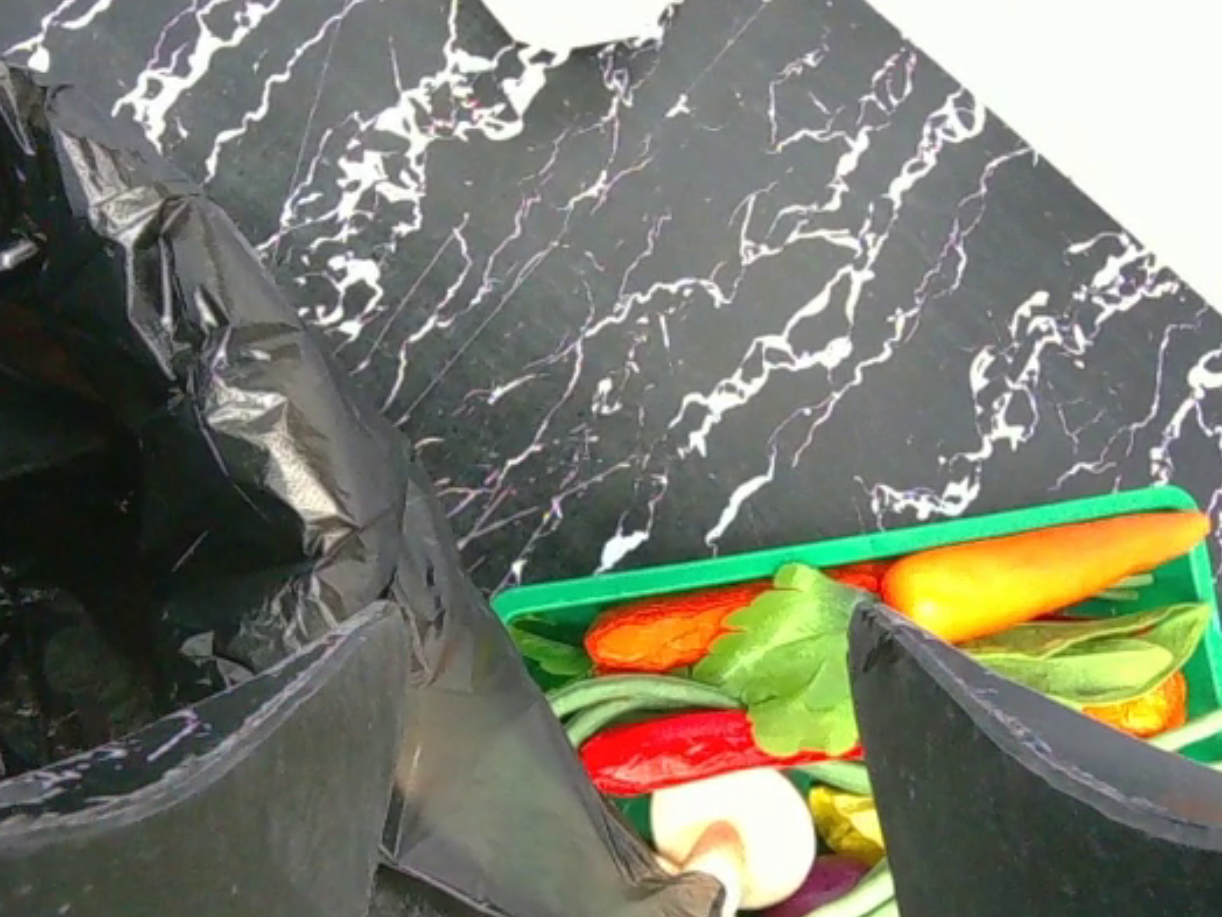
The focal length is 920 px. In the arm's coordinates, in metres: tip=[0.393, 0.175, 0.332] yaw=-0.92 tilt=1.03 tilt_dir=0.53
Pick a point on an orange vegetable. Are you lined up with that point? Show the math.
Orange vegetable: pixel (968, 591)
Where the gripper would land if it went straight down: (523, 639)
Offset right in the image ≈ 0.202 m
Offset up in the image ≈ 0.020 m
Image right, in the arm's axes = (cos(yaw), sin(yaw)) = (cos(-0.92), sin(-0.92)) = (0.606, -0.796)
Image up, in the arm's axes = (-sin(yaw), cos(yaw)) = (0.796, 0.606)
Move = offset right × image right + offset up × image up = 0.202 × (0.606, -0.796) + 0.020 × (0.796, 0.606) = (0.138, -0.149) m
New position = tip + move = (0.393, 0.175) + (0.138, -0.149) = (0.531, 0.026) m
Length of the move = √(0.138² + (-0.149)²) = 0.203 m
Lined up (within 0.02 m)? 0.203 ≥ 0.02, so no
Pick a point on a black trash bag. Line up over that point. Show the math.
Black trash bag: pixel (180, 395)
Where the gripper would land if it went straight down: (523, 639)
Offset right in the image ≈ -0.087 m
Offset up in the image ≈ 0.050 m
Image right, in the arm's axes = (cos(yaw), sin(yaw)) = (cos(-0.92), sin(-0.92)) = (0.606, -0.796)
Image up, in the arm's axes = (-sin(yaw), cos(yaw)) = (0.796, 0.606)
Move = offset right × image right + offset up × image up = -0.087 × (0.606, -0.796) + 0.050 × (0.796, 0.606) = (-0.013, 0.100) m
New position = tip + move = (0.393, 0.175) + (-0.013, 0.100) = (0.380, 0.275) m
Length of the move = √((-0.013)² + 0.100²) = 0.101 m
Lined up before moving (within 0.02 m)? 0.101 ≥ 0.02, so no
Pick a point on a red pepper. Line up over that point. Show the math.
Red pepper: pixel (658, 754)
Where the gripper would land if it went straight down: (523, 639)
Offset right in the image ≈ 0.058 m
Offset up in the image ≈ -0.052 m
Image right, in the arm's axes = (cos(yaw), sin(yaw)) = (cos(-0.92), sin(-0.92)) = (0.606, -0.796)
Image up, in the arm's axes = (-sin(yaw), cos(yaw)) = (0.796, 0.606)
Move = offset right × image right + offset up × image up = 0.058 × (0.606, -0.796) + (-0.052) × (0.796, 0.606) = (-0.006, -0.078) m
New position = tip + move = (0.393, 0.175) + (-0.006, -0.078) = (0.387, 0.097) m
Length of the move = √((-0.006)² + (-0.078)²) = 0.078 m
Lined up before moving (within 0.02 m)? 0.078 ≥ 0.02, so no
